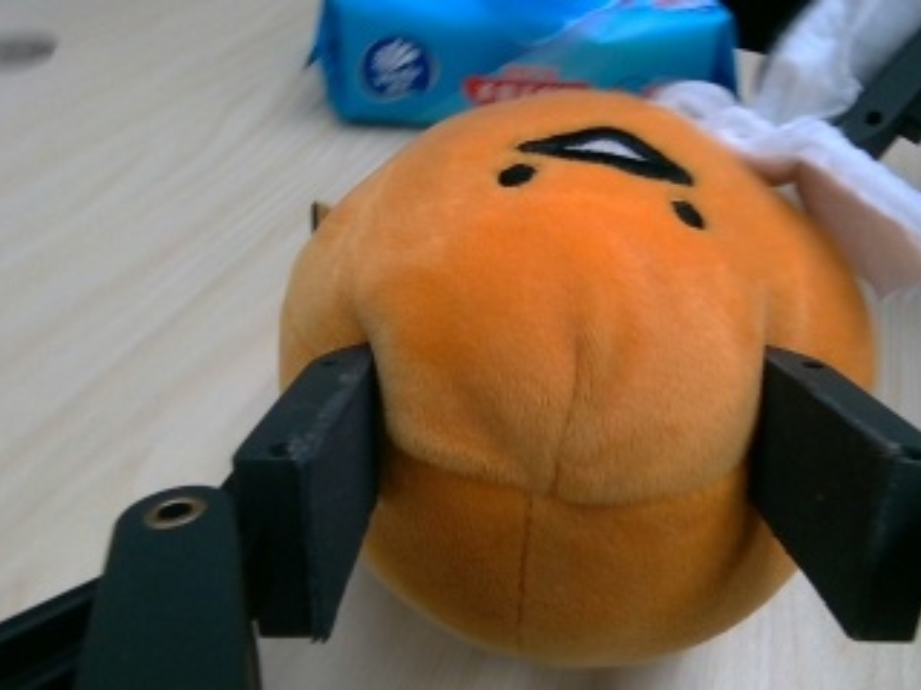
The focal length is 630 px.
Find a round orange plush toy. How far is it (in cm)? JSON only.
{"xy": [568, 268], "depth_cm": 8.2}
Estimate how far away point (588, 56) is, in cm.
29.0
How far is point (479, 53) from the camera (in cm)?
28.6
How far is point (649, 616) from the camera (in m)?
0.09
